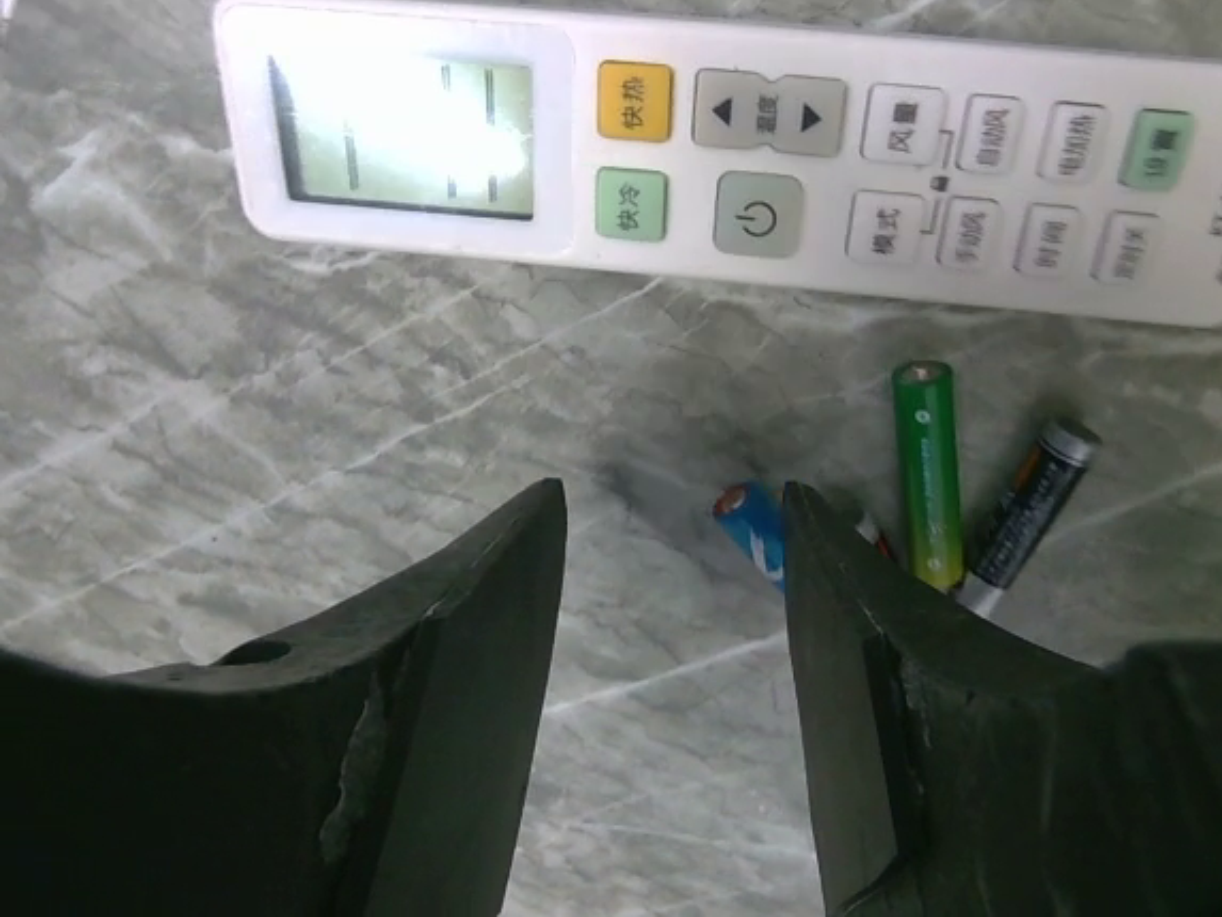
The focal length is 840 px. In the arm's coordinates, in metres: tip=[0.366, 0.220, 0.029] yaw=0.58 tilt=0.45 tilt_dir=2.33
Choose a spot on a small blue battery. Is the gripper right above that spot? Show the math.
Small blue battery: pixel (747, 510)
Going straight down, the gripper lands at: (677, 468)
Error right in the image ≈ 0.014 m
Error up in the image ≈ -0.004 m
Image right, in the arm's axes = (cos(yaw), sin(yaw)) = (cos(0.58), sin(0.58)) = (0.836, 0.548)
Image up, in the arm's axes = (-sin(yaw), cos(yaw)) = (-0.548, 0.836)
Move = error right × image right + error up × image up = 0.014 × (0.836, 0.548) + (-0.004) × (-0.548, 0.836) = (0.014, 0.004) m
New position = tip + move = (0.366, 0.220) + (0.014, 0.004) = (0.380, 0.224) m
Length of the move = √(0.014² + 0.004²) = 0.015 m
Lined up (within 0.02 m)? 0.015 < 0.02, so yes
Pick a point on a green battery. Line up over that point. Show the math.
Green battery: pixel (922, 384)
Going straight down, the gripper lands at: (677, 468)
Error right in the image ≈ 0.042 m
Error up in the image ≈ 0.023 m
Image right, in the arm's axes = (cos(yaw), sin(yaw)) = (cos(0.58), sin(0.58)) = (0.836, 0.548)
Image up, in the arm's axes = (-sin(yaw), cos(yaw)) = (-0.548, 0.836)
Move = error right × image right + error up × image up = 0.042 × (0.836, 0.548) + 0.023 × (-0.548, 0.836) = (0.023, 0.042) m
New position = tip + move = (0.366, 0.220) + (0.023, 0.042) = (0.389, 0.262) m
Length of the move = √(0.023² + 0.042²) = 0.048 m
Already lined up (within 0.02 m)? 0.048 ≥ 0.02, so no
